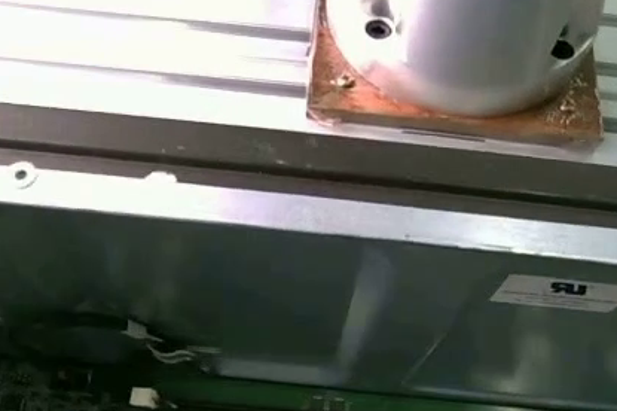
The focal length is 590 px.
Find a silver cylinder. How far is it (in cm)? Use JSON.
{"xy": [461, 24], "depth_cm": 27.0}
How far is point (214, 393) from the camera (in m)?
0.23
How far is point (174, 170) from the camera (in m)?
0.10
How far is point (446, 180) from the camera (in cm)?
9.9
